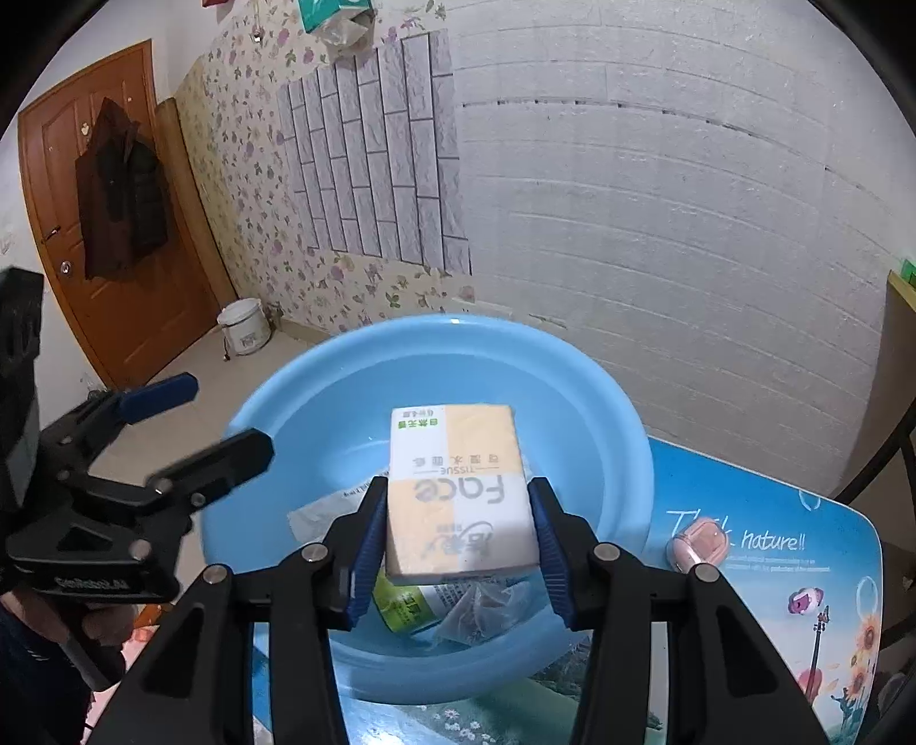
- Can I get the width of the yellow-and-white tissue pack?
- 45 mm
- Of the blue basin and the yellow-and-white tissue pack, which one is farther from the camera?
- the blue basin
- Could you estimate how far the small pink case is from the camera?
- 179 mm
